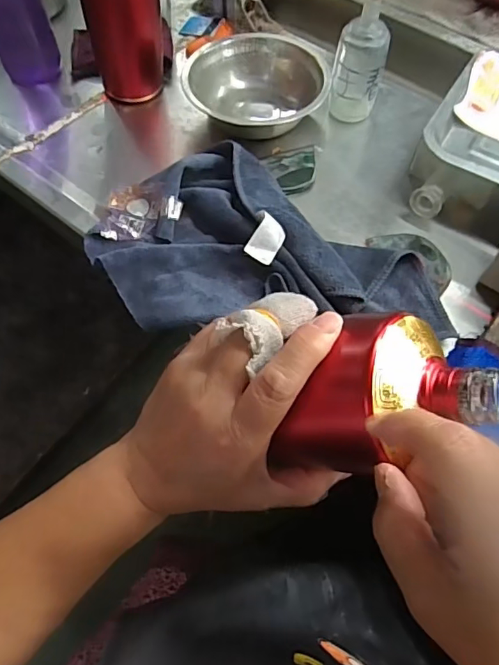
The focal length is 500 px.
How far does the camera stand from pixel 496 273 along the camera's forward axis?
17.96 inches

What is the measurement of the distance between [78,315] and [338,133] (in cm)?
76.6

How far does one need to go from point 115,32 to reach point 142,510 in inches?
20.04

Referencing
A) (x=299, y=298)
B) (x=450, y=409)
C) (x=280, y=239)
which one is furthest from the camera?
(x=280, y=239)

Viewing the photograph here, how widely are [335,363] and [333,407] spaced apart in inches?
0.82

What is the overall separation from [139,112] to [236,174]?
20.9 centimetres

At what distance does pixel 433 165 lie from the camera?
534 mm

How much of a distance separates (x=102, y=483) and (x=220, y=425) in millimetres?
86

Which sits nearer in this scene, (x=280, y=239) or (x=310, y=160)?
(x=280, y=239)

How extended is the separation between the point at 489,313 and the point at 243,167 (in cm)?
27.8

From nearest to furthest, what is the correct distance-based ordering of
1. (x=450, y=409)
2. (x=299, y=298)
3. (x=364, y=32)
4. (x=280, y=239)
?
(x=450, y=409) < (x=299, y=298) < (x=280, y=239) < (x=364, y=32)

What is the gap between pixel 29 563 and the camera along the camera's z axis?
276 mm

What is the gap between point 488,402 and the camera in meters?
0.214

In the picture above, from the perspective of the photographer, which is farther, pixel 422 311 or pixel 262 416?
pixel 422 311

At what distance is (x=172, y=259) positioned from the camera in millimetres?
468

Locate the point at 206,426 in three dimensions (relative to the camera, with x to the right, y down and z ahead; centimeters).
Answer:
(-2.2, 4.6, 24.5)

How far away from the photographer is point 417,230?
0.510m

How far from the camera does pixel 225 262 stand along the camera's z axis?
473mm

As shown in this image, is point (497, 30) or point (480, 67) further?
point (497, 30)

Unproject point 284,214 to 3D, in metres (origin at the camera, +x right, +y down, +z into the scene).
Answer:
(0.032, -0.109, 0.460)

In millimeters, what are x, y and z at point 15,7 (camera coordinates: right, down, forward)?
(-261, -362, 552)

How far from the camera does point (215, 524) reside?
21.40 inches

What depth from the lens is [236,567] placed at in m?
0.532
